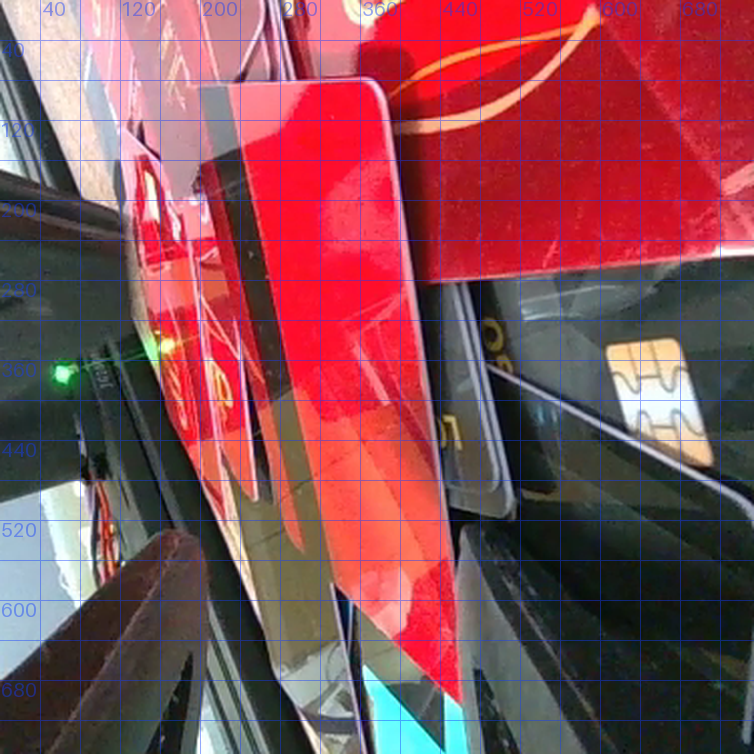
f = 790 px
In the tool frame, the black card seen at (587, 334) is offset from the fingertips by 0.023 meters to the right, 0.038 meters up and 0.009 meters back.
